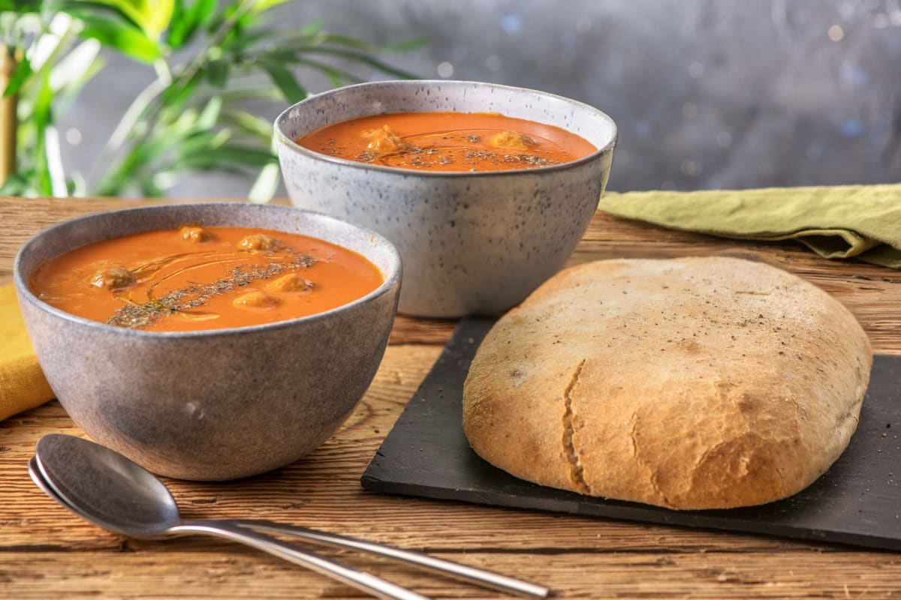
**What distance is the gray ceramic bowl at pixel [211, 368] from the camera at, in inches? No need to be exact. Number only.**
22

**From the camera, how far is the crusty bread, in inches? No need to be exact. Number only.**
24

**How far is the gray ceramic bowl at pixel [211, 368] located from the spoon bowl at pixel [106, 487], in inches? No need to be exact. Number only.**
3

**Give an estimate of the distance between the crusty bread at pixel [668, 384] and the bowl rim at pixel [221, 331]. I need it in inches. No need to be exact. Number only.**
7

